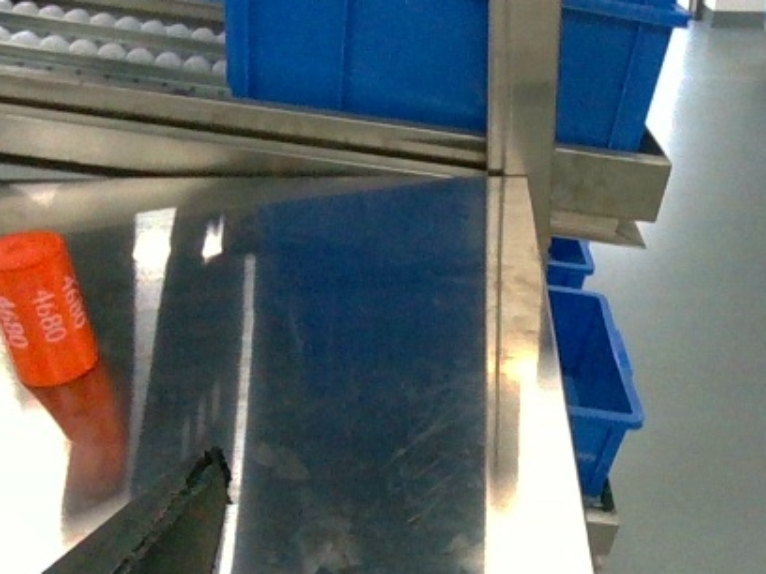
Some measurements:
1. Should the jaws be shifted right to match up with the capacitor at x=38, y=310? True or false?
false
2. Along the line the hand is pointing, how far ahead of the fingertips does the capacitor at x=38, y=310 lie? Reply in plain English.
The fingertips would draw level with the capacitor at x=38, y=310 after a forward move of 28.2cm.
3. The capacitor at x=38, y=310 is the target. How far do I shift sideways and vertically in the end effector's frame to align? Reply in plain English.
The alignment correction needed for the capacitor at x=38, y=310 in the end effector's frame is 24.9cm to the left and 14.6cm down.
